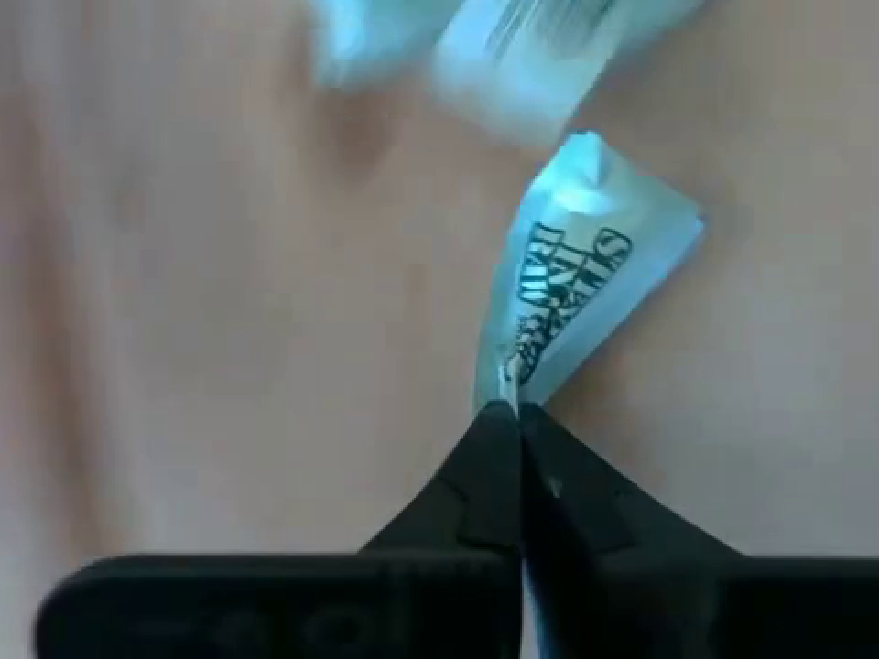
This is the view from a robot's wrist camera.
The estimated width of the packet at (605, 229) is 2.4 cm.
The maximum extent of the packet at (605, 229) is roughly 4.7 cm.
